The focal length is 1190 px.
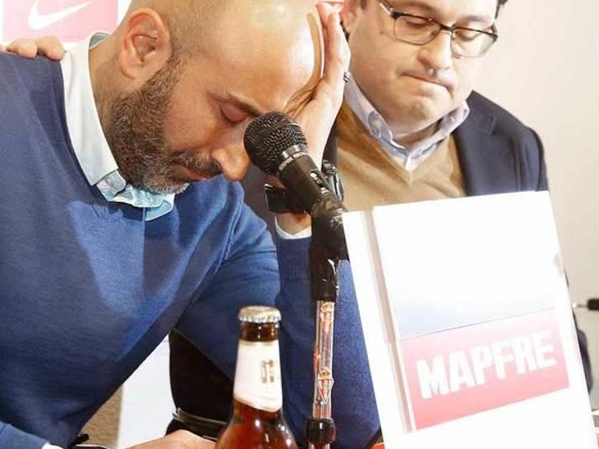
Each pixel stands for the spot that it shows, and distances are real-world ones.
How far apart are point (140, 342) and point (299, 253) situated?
239 mm

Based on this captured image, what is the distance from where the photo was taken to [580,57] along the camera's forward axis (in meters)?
3.27

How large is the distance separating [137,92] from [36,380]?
377 mm

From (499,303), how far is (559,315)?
3.8 inches

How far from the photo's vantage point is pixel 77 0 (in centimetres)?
222

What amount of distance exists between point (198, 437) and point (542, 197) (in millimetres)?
472

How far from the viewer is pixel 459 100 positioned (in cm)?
213

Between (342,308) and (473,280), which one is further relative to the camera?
(342,308)

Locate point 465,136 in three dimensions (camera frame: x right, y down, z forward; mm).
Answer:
(311, -165, 2263)

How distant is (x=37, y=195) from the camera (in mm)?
1399

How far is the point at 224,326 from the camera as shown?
5.42 ft

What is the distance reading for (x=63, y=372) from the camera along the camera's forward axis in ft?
4.79

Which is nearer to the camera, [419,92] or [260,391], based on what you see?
[260,391]

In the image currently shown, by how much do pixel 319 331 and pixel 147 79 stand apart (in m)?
0.52

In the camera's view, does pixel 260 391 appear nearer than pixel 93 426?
Yes

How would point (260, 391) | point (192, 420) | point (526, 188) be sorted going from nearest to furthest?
point (260, 391)
point (192, 420)
point (526, 188)

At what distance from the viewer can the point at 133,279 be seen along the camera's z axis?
4.89 ft

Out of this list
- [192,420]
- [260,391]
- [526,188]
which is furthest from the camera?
[526,188]

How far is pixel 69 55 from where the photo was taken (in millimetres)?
1541

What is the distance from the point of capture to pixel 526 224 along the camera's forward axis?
114 centimetres

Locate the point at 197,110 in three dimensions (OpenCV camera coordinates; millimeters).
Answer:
(-123, -137, 1425)

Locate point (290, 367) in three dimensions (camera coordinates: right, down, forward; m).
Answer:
(-0.01, 0.19, 1.58)

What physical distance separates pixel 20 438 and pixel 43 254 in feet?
0.92
